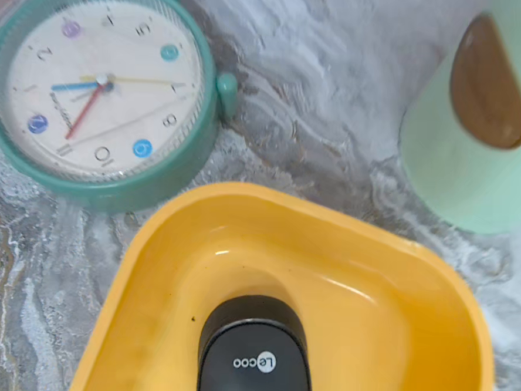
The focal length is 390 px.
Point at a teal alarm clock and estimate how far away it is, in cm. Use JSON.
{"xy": [107, 100], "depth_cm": 22.2}
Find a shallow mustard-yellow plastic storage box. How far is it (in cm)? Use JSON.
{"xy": [400, 351], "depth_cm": 23.2}
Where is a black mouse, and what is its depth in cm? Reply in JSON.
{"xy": [256, 386], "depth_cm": 19.2}
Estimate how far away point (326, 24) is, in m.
0.281
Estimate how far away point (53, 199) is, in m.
0.240
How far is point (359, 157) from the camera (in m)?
0.260
